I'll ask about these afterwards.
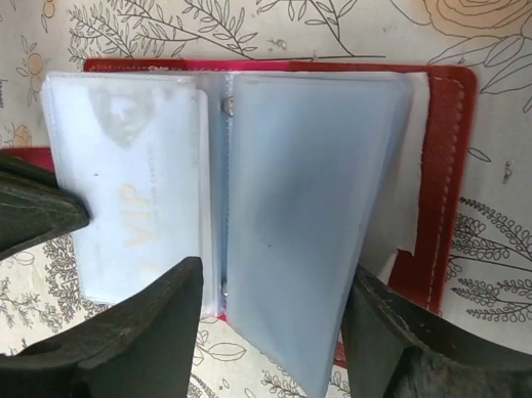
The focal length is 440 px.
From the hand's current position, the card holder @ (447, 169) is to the right.
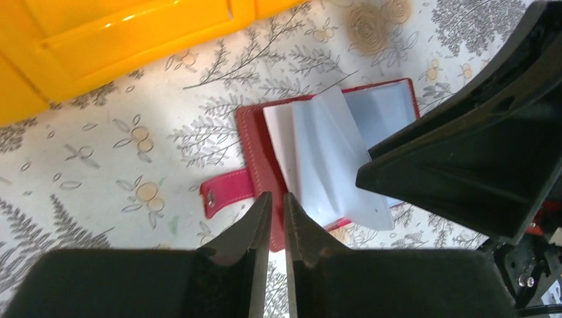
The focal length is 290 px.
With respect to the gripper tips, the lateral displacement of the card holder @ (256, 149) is 0.016 m to the left.
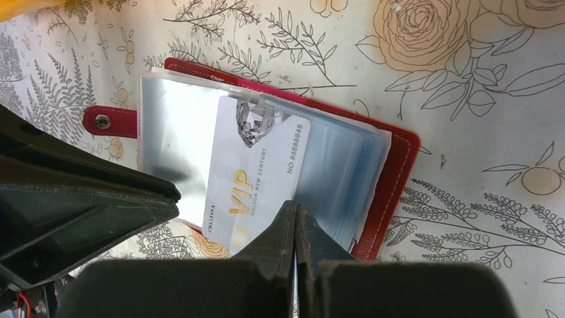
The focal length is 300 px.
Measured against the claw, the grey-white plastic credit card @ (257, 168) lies left.
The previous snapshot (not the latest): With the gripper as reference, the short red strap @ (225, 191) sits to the left.
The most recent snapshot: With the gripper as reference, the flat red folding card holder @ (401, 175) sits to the right.
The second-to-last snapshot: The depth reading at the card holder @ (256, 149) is 0.198 m.
